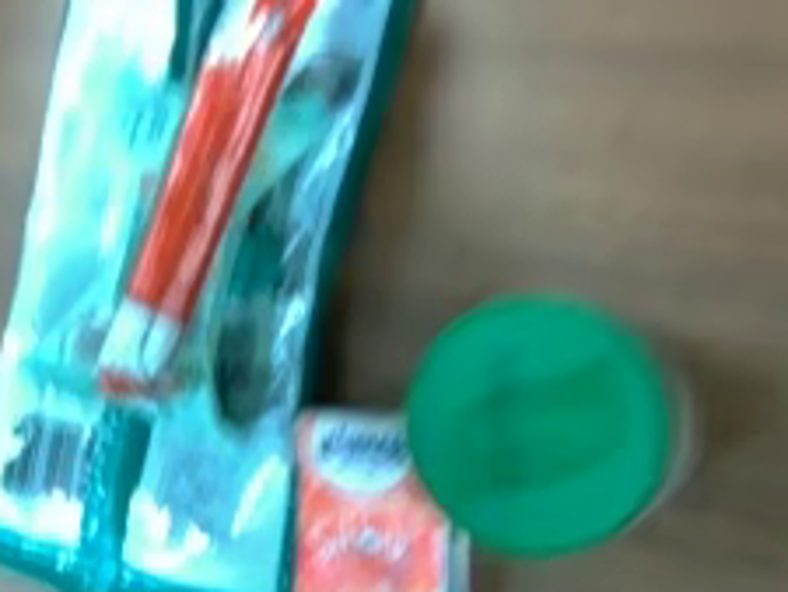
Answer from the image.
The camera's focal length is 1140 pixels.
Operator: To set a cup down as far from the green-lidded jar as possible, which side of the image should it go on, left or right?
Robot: left
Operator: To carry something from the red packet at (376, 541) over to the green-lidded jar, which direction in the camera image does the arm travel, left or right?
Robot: right
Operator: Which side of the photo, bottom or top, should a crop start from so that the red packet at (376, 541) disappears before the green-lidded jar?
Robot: bottom
